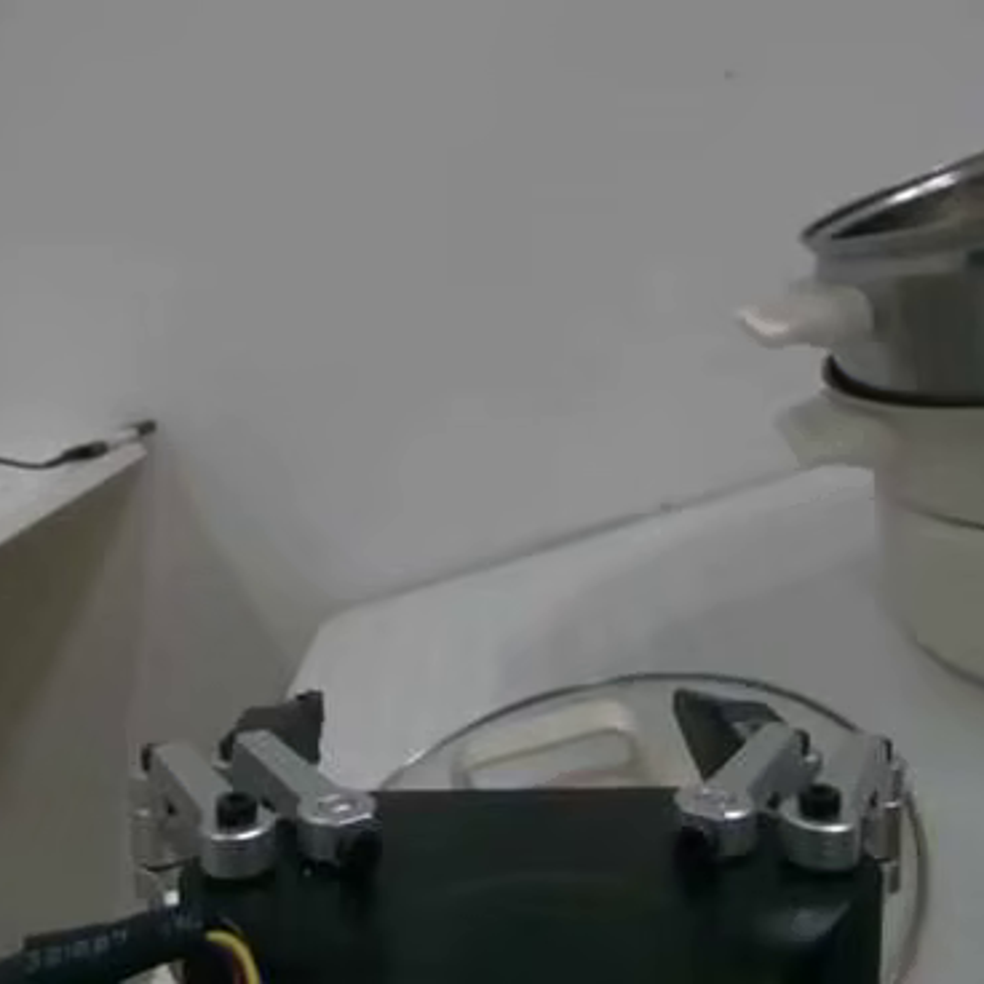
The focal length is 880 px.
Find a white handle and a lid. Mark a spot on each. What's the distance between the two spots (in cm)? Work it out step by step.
White handle: at (824, 316), depth: about 38.5 cm
Lid: at (586, 736), depth: about 37.8 cm
Gap in the image plane: about 21.1 cm
Depth gap = 38.5 - 37.8 = 0.7 cm
Straight-line distance = sqrt(gap in the image plane^2 + depth gap^2) = sqrt(21.1^2 + 0.7^2) = 21.1 cm
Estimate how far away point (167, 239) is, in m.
0.724
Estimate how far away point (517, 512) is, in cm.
77.3
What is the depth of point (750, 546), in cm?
64.1
